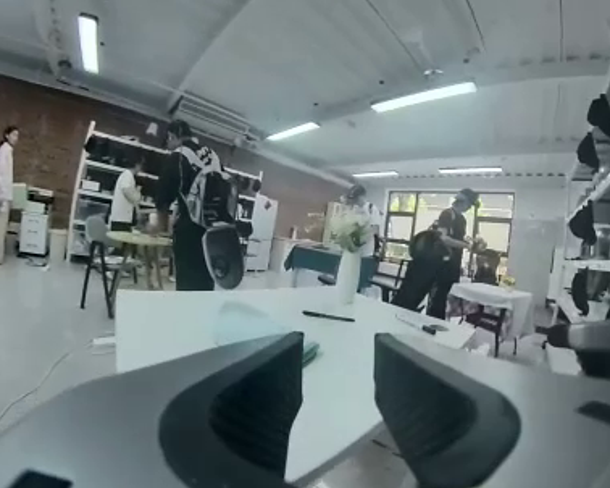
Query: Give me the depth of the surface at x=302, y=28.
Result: 1.87 metres
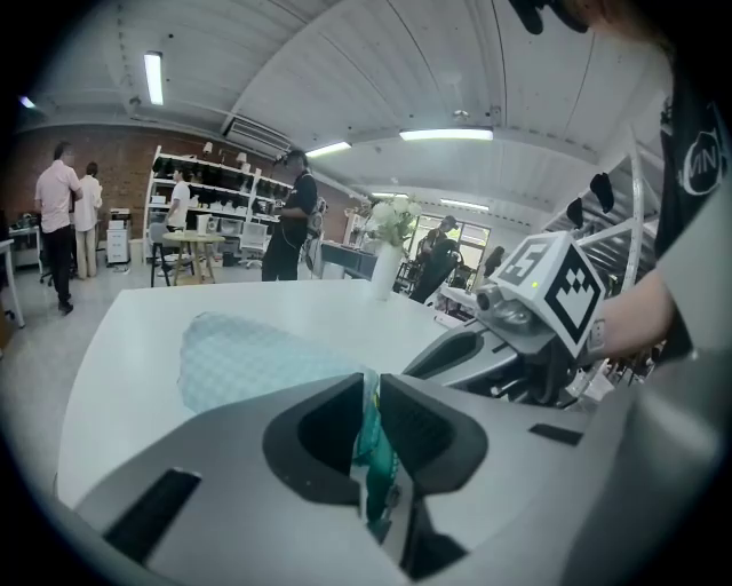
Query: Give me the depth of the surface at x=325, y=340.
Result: 0.28 metres
